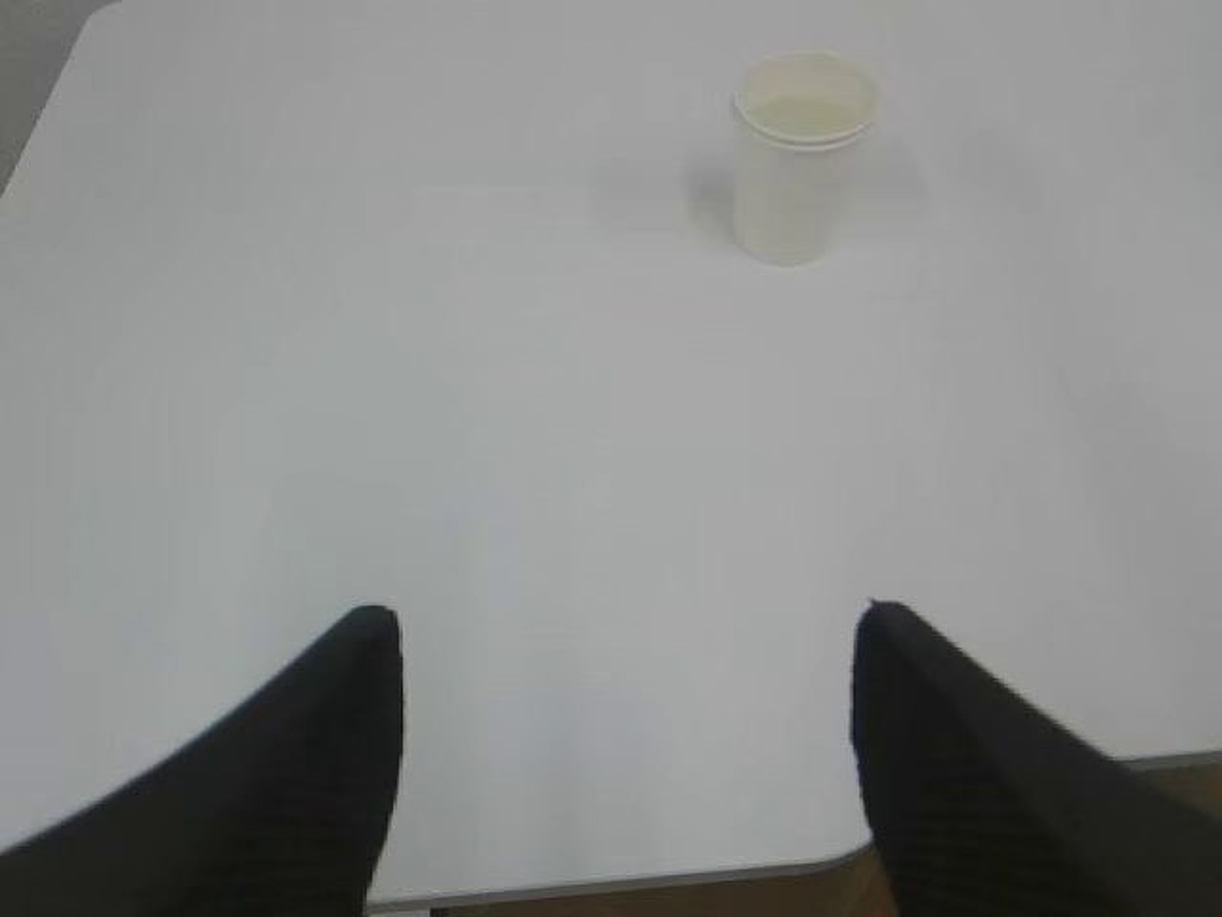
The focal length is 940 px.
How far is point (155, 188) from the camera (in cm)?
52.1
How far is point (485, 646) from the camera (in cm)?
35.5
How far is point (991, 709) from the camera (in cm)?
8.9
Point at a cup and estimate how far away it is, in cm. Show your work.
Position in the image: (804, 106)
Opposite edges: (738, 139), (851, 174)
Span in the image = sqrt((851 - 738)^2 + (174 - 139)^2) = 118 px
True span ≈ 5.5 cm
Depth = focal length * true span / span in the image = 940 * 5.5 / 118 = 43.8 cm
